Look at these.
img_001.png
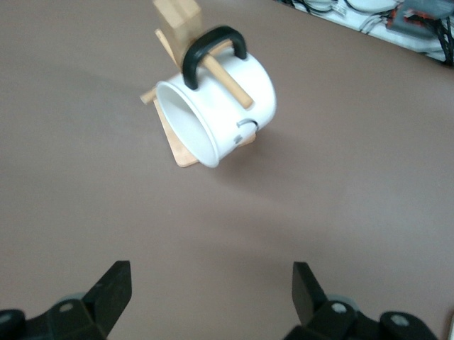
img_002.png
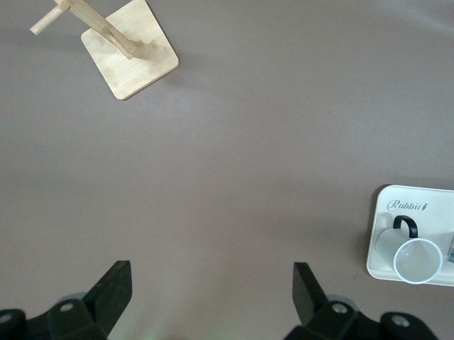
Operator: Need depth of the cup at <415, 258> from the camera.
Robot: The distance from the camera to the cup at <415, 258> is 59.2 centimeters.
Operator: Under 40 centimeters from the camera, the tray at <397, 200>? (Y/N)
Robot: N
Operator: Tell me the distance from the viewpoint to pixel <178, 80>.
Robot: Pixel <178, 80> appears at a camera distance of 59.9 centimeters.
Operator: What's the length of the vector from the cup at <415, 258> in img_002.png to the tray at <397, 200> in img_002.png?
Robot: The 3D distance between the cup at <415, 258> in img_002.png and the tray at <397, 200> in img_002.png comes to 12.9 centimeters.
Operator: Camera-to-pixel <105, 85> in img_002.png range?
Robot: The distance between the lens and pixel <105, 85> in img_002.png is 60.7 centimeters.
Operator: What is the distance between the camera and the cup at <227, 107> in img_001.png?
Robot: From where the picture was taken, the cup at <227, 107> in img_001.png is about 24.0 centimeters away.
